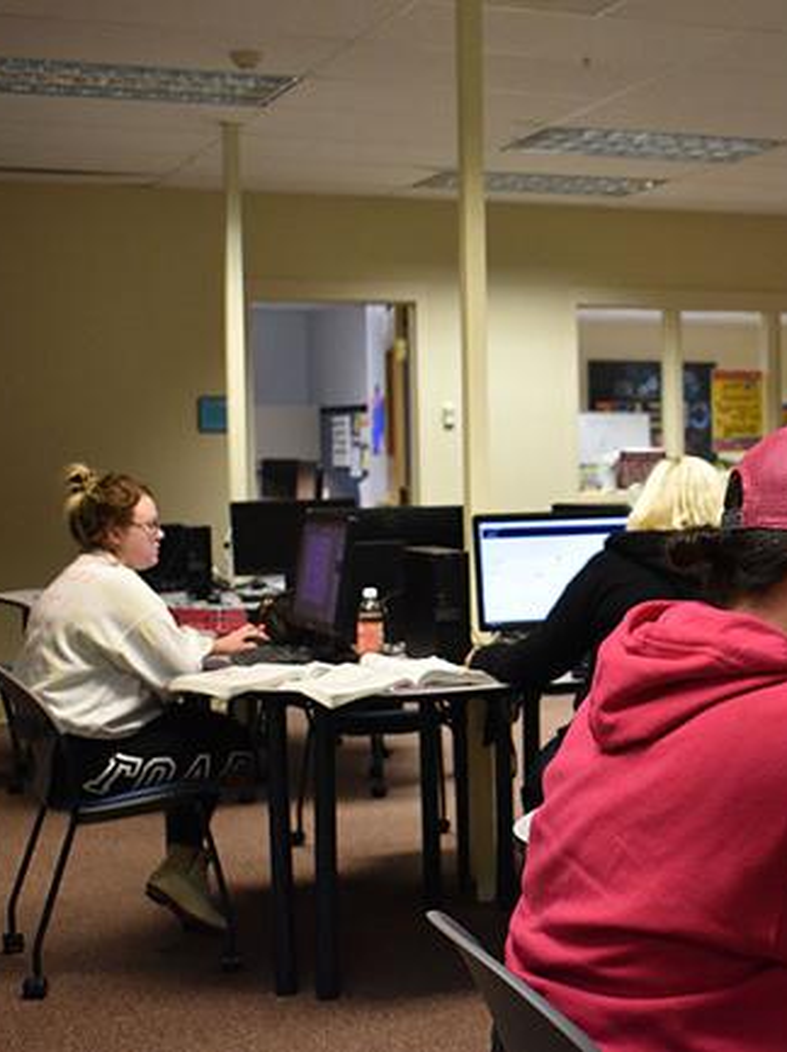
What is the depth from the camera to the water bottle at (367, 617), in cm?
529.3
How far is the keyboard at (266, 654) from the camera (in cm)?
500.8
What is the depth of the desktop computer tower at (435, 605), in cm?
532.6
